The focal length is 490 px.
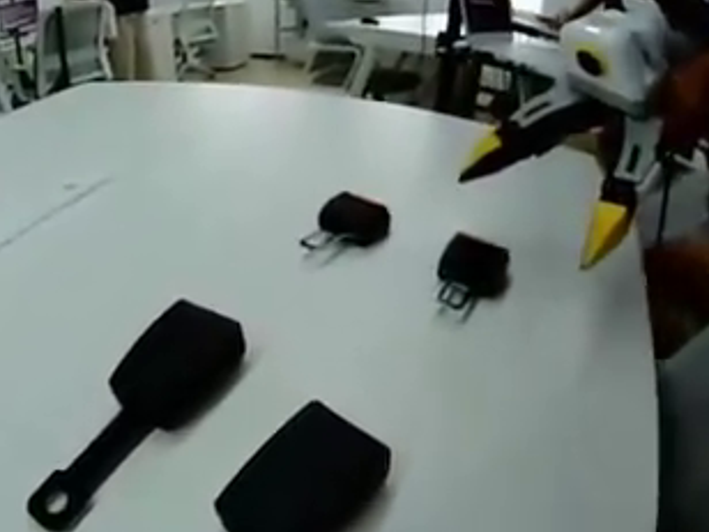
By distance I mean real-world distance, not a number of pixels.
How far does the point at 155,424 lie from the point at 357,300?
0.528 ft

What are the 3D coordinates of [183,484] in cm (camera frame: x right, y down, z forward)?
(-8.2, 10.5, 20.8)

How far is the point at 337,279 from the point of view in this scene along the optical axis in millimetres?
355

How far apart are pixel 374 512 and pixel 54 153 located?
62.5 centimetres

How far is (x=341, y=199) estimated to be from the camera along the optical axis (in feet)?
1.358

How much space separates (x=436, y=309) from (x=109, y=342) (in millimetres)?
221

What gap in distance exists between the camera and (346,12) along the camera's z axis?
253.8 cm

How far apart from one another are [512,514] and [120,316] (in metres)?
0.273

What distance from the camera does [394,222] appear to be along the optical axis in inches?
17.05

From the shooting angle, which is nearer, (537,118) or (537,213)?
(537,118)

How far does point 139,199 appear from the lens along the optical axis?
449 mm

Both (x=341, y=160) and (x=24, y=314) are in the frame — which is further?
(x=341, y=160)

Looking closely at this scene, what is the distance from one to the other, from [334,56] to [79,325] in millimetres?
2337

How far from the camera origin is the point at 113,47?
269.9cm

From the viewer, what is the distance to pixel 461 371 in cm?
28.6

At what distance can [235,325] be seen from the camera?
0.868 feet

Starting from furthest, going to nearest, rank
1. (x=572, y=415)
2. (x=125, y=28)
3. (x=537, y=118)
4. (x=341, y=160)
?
(x=125, y=28)
(x=341, y=160)
(x=537, y=118)
(x=572, y=415)

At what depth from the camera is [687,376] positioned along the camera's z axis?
0.283m

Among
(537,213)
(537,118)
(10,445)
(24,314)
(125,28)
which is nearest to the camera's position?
(10,445)

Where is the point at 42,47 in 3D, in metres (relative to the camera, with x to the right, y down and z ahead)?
(-1.696, -1.305, 2.142)

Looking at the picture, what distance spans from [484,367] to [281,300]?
14.2 cm

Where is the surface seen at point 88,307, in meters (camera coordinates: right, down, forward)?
(-0.189, 0.027, 0.310)

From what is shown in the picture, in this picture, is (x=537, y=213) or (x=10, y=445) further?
(x=537, y=213)
